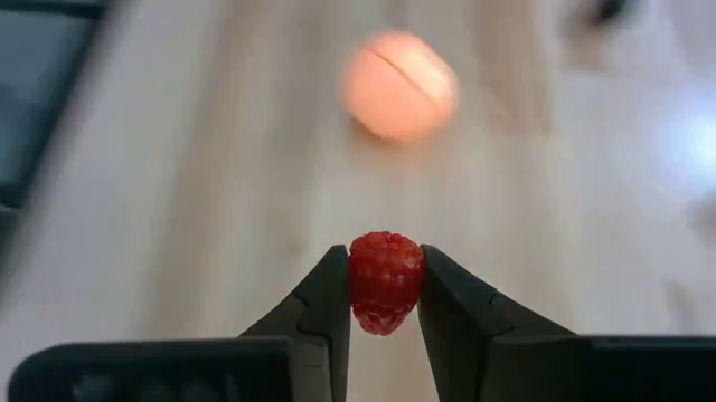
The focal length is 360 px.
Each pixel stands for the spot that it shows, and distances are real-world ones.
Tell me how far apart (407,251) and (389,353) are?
0.287 feet

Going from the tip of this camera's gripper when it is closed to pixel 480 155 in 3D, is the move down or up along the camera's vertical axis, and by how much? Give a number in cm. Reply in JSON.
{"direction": "up", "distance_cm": 4.3}

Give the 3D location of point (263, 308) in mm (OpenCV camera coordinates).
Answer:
(-43, 51, 169)

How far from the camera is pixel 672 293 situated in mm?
174

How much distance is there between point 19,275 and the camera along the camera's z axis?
0.17 m

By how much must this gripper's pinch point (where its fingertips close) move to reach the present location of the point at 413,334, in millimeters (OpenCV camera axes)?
(15, 43, 57)

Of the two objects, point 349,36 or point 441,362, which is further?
point 349,36

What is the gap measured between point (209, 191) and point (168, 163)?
30 mm

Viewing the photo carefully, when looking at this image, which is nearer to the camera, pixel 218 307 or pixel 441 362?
pixel 441 362

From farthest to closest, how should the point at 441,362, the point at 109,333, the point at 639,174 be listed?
1. the point at 639,174
2. the point at 109,333
3. the point at 441,362

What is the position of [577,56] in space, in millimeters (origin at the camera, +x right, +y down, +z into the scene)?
(142, -92, 232)

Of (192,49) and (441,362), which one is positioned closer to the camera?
(441,362)

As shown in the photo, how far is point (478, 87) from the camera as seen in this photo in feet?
0.72

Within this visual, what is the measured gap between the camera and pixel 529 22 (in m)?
0.24

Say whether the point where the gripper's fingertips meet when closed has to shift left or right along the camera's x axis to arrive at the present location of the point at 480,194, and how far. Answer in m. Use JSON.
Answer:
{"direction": "right", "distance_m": 0.055}

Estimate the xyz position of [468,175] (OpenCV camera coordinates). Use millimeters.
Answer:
(60, -13, 197)

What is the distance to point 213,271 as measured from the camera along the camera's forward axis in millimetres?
175

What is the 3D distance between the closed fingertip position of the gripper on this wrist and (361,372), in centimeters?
7.6

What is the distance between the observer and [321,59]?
227 mm

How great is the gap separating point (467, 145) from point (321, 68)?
99 millimetres

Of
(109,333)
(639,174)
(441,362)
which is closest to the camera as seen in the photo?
(441,362)

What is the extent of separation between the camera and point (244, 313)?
168 mm

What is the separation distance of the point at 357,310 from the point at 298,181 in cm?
10.9

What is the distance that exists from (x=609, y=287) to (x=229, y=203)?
0.19 meters

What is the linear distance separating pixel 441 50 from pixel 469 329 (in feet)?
0.68

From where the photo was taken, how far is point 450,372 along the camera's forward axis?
7.7cm

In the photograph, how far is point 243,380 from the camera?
35mm
